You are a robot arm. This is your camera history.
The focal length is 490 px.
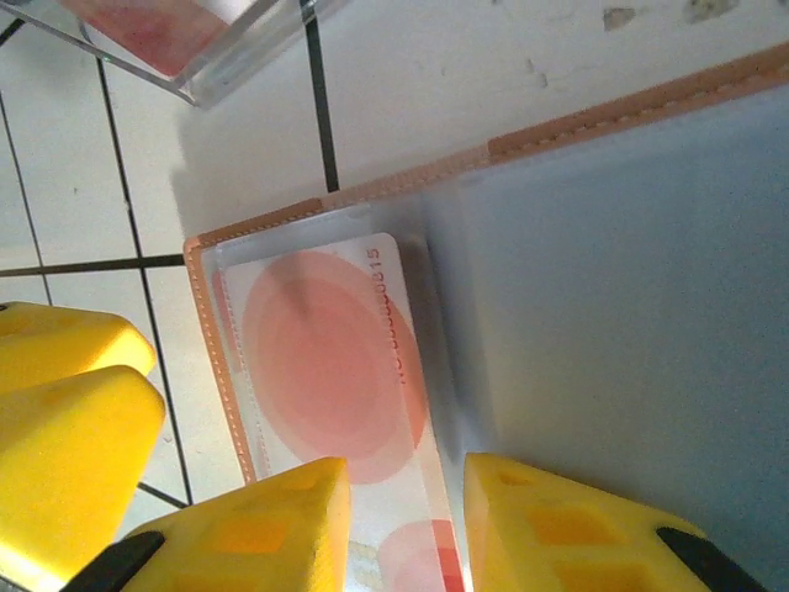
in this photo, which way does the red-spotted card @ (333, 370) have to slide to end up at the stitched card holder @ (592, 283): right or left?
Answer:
right
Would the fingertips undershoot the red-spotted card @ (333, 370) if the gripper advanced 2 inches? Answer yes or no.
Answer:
no
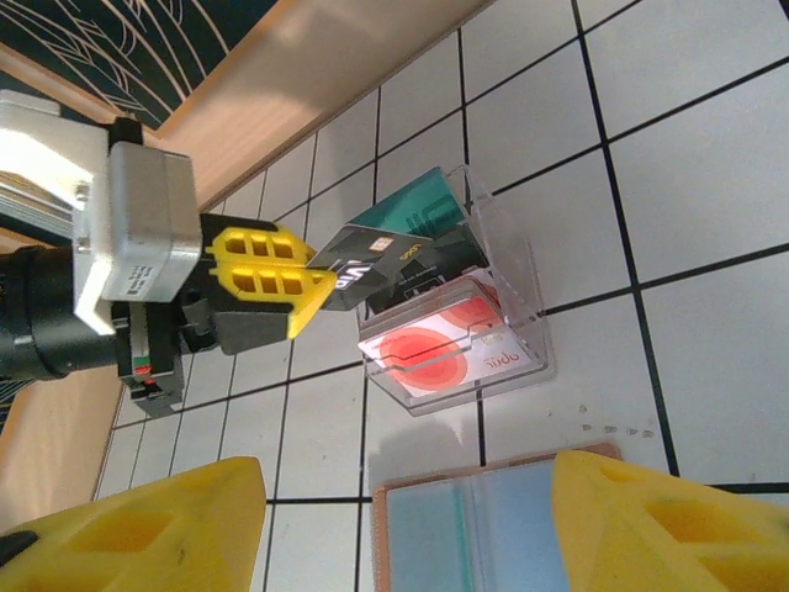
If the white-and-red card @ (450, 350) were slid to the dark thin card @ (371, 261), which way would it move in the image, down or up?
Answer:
up
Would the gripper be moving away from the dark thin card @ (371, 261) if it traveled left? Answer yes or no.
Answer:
no
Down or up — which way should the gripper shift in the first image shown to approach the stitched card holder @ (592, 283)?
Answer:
up
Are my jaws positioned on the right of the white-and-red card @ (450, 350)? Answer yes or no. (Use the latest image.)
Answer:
no
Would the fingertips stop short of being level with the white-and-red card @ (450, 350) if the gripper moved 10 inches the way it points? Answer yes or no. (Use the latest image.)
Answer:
no
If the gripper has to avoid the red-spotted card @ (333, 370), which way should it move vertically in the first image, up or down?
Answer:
down
